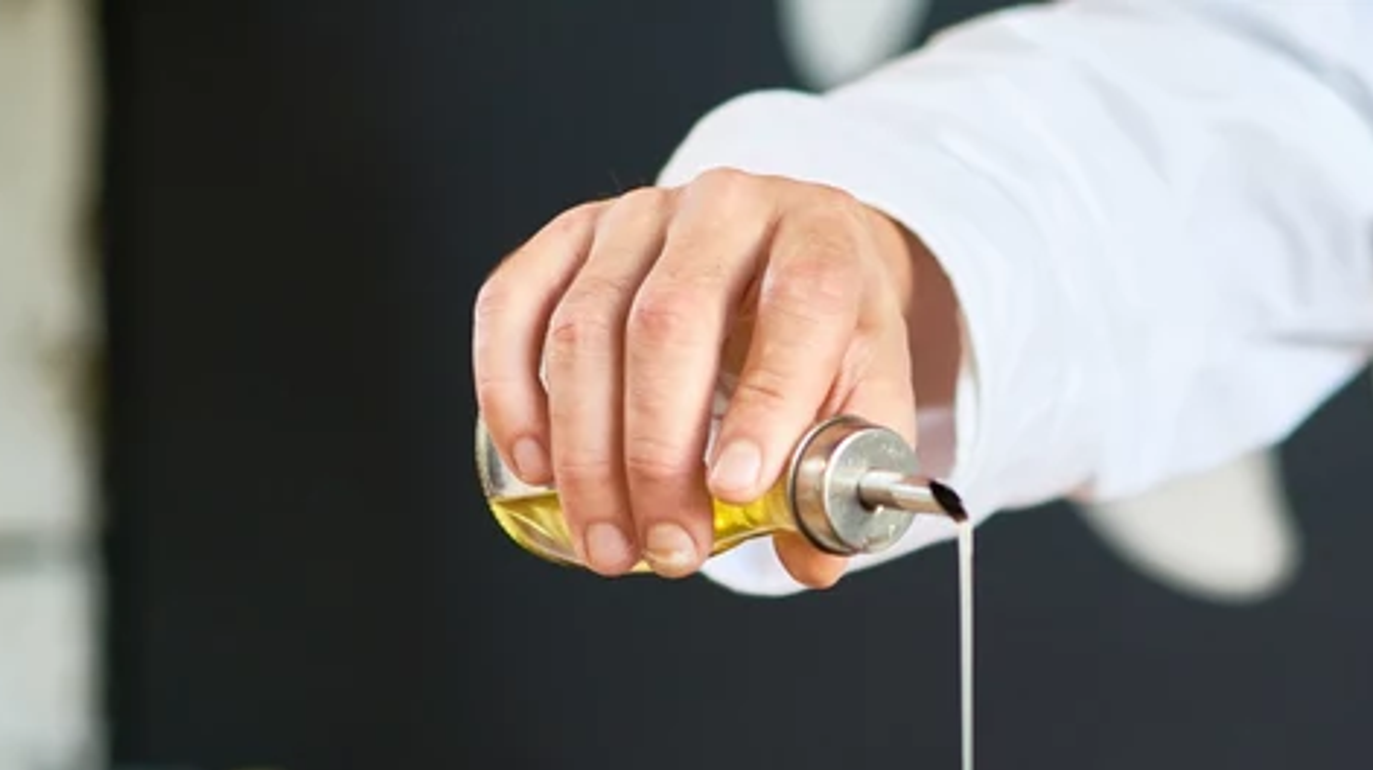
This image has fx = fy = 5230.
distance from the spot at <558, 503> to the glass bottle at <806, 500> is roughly 0.1 m
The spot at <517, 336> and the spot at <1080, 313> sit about 0.5 m from each other.
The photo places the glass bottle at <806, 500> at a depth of 1.5 m.
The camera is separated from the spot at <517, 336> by 1.6 m.
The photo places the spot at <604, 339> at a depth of 1.6 m.
